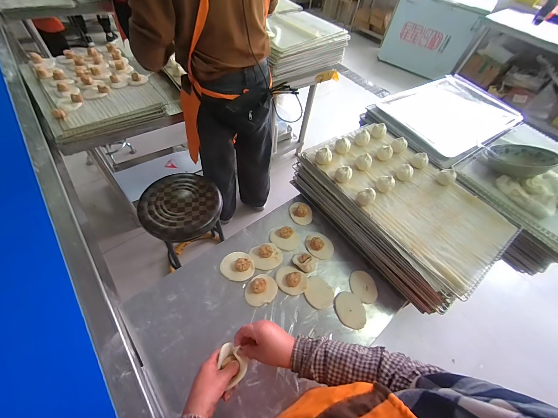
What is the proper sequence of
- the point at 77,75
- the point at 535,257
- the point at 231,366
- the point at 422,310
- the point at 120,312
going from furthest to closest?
1. the point at 77,75
2. the point at 535,257
3. the point at 422,310
4. the point at 120,312
5. the point at 231,366

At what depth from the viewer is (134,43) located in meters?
0.74

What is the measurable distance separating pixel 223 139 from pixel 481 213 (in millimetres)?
1001

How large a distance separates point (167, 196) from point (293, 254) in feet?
1.94

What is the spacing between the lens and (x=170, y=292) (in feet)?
2.15

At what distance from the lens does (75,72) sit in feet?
3.58

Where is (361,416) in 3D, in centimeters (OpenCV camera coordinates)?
(8.3, 21.0, 24.4)

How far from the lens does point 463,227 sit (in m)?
0.72

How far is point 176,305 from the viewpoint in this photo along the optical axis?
0.64 meters

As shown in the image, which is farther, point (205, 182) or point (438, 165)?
point (205, 182)

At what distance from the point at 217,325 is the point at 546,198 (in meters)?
1.17

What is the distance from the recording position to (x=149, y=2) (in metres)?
0.66

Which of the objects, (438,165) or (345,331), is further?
(438,165)

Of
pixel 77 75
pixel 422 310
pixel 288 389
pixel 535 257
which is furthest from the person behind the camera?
pixel 77 75

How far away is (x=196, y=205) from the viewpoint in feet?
3.22

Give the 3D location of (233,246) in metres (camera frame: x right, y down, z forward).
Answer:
(-0.142, 0.115, 0.750)

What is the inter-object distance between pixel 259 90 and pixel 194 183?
47.5cm

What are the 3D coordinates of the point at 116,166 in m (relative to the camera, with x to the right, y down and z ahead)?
(-1.263, -0.334, 1.880)

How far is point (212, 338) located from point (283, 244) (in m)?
0.32

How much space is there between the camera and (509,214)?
31.98 inches

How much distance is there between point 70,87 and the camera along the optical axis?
1.03 meters

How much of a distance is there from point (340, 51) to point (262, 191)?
1.03 metres

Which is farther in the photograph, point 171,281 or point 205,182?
point 205,182
